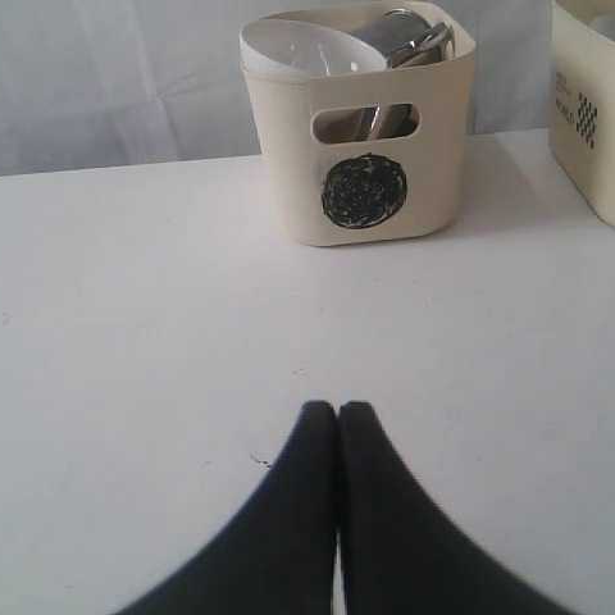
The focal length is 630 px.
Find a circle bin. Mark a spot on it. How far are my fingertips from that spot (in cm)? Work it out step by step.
Where the fingertips would meet: pixel (336, 447), depth ≈ 12.0 cm
Circle bin: pixel (433, 168), depth ≈ 53.8 cm
Ahead = object depth - fingertip depth = 53.8 - 12.0 = 41.8 cm
Right of the fingertips ≈ 8.8 cm
Down from the fingertips ≈ -12.6 cm
Distance = √(ahead² + right² + down²) = √(41.8² + 8.8² + (-12.6)²) = 44.5 cm
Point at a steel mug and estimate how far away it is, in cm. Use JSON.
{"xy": [395, 31], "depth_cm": 58.5}
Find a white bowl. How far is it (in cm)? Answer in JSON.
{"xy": [306, 44], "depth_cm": 59.9}
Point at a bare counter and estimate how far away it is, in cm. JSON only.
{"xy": [114, 322], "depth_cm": 50.2}
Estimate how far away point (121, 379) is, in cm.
43.8
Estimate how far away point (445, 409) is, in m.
0.388
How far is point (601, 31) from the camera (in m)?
0.623
